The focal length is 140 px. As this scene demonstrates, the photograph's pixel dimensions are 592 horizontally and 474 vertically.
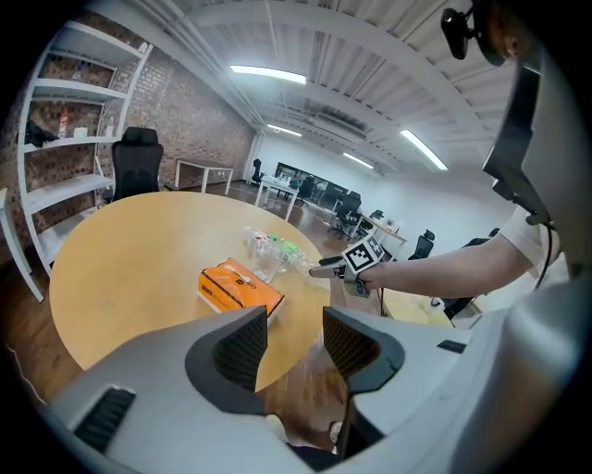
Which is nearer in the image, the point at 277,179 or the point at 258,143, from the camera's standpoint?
the point at 277,179

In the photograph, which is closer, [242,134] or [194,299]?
[194,299]

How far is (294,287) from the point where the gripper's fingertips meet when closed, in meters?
0.296

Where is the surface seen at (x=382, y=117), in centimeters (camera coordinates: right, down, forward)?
(176.8, -242.0, 205.7)

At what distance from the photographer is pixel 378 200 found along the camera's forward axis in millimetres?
4900

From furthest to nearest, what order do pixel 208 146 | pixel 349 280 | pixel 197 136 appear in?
pixel 208 146
pixel 197 136
pixel 349 280

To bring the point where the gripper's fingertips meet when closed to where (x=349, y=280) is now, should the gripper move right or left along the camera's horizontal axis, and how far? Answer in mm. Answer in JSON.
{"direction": "right", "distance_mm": 127}

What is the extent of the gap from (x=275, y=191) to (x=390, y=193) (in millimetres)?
4640

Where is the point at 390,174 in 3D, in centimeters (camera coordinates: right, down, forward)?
(355.1, -228.4, 439.0)

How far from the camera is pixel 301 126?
175.38 inches

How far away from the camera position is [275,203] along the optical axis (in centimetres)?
429.2

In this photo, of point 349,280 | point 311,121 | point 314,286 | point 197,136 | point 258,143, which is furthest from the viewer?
point 258,143

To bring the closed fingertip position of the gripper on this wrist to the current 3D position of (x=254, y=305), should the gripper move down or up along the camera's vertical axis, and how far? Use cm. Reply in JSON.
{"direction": "down", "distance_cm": 6.0}

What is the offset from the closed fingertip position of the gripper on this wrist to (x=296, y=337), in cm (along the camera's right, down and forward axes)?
(-0.7, 16.0, 14.4)

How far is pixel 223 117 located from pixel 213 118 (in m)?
0.463

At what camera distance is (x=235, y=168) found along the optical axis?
16.054 ft

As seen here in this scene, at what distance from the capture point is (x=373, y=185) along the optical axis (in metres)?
5.419

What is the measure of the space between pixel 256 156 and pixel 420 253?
650.1cm

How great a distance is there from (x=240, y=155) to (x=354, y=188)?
4.877m

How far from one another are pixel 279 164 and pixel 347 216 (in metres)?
3.766

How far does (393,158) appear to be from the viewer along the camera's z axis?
12.536 feet

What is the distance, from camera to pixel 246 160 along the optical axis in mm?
5539

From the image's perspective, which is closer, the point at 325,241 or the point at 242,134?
the point at 325,241

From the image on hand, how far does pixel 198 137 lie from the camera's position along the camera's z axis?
7.690 ft

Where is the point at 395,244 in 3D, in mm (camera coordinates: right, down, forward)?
(2958, 279, 3631)

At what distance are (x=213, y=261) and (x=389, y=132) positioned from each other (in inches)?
153.73

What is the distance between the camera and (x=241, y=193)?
4.071 meters
